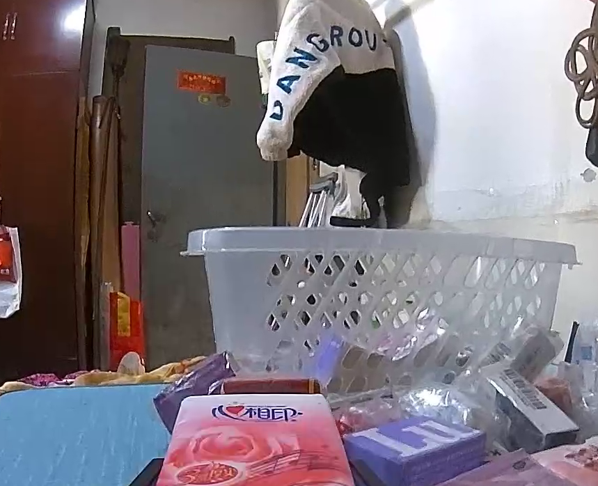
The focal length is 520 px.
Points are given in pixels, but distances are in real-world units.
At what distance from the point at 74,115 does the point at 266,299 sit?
239.7 cm

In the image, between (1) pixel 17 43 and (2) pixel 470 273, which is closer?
(2) pixel 470 273

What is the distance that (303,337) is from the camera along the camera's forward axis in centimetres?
31.9

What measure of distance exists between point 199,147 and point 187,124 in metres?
0.155

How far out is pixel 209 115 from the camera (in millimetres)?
2896

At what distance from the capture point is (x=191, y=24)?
305.3 centimetres

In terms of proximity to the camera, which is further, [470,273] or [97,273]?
[97,273]

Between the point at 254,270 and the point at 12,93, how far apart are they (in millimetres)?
2487

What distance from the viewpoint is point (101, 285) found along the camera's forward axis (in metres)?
2.567

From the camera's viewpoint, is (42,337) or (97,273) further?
(97,273)

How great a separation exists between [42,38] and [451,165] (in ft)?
6.840

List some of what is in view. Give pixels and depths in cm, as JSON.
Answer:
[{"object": "tissue pack", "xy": [257, 464], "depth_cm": 12.0}, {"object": "blue table", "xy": [34, 451], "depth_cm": 26.9}, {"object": "basket", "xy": [386, 283], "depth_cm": 32.6}]

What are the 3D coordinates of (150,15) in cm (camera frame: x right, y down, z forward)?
(-88.4, -148.3, 298.6)

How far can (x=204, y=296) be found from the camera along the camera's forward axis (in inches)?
112.30

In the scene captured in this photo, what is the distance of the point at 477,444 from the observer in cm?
19.3

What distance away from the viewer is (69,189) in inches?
91.81

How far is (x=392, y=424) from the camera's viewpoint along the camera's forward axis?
216 mm

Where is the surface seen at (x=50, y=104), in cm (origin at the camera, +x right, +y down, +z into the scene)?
(-118.7, -73.5, 230.0)
